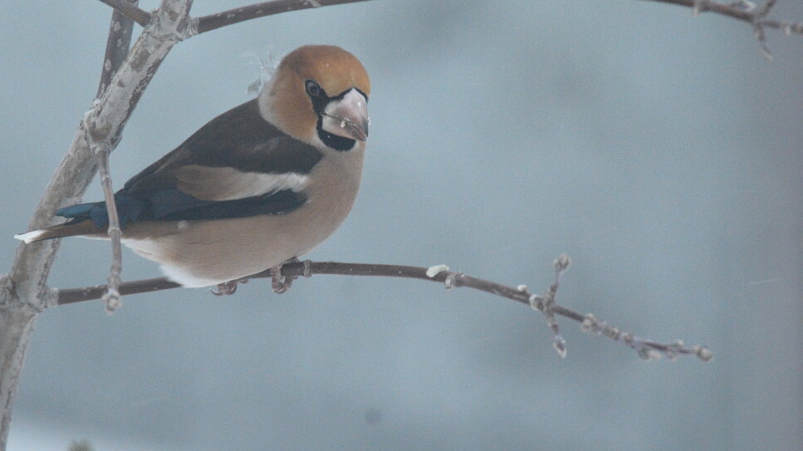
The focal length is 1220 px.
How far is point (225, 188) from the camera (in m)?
0.539
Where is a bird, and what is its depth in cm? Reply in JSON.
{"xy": [246, 179], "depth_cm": 54.5}
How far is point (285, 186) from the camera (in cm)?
54.7
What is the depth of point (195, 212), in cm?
53.1
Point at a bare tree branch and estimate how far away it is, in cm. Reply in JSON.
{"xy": [429, 276], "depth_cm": 45.4}
